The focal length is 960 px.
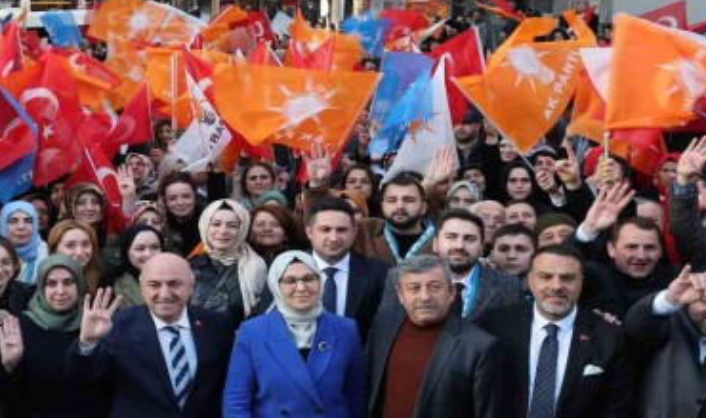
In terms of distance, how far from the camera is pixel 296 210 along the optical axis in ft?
19.8

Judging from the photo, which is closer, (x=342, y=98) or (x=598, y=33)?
(x=342, y=98)

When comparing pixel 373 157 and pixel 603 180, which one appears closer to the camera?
pixel 603 180

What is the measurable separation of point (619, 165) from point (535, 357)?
2.87 m

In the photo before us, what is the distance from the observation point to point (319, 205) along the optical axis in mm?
4705

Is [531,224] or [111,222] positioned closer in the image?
[531,224]

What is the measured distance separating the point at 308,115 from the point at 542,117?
1686mm

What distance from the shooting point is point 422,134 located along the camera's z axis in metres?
7.25

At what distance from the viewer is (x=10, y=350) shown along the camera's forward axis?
12.1 feet

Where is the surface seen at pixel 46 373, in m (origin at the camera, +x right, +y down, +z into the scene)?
(-1.26, 0.68, 3.82)

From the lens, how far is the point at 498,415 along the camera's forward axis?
368cm

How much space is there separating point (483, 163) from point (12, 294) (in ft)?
15.5

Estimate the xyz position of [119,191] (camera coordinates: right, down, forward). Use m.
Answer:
(-1.66, -0.12, 6.65)

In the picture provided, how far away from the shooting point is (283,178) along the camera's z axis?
289 inches

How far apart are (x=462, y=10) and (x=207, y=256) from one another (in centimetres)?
2411

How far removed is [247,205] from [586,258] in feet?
8.57

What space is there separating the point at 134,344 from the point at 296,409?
70cm

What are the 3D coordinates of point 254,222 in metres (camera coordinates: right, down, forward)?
(-0.54, 0.07, 5.18)

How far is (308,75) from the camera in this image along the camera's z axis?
6.66m

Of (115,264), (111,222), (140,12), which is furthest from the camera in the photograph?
(140,12)

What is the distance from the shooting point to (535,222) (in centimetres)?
548

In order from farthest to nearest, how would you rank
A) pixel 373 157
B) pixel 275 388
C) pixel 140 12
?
pixel 140 12 > pixel 373 157 > pixel 275 388

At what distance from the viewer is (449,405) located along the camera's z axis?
3650 millimetres
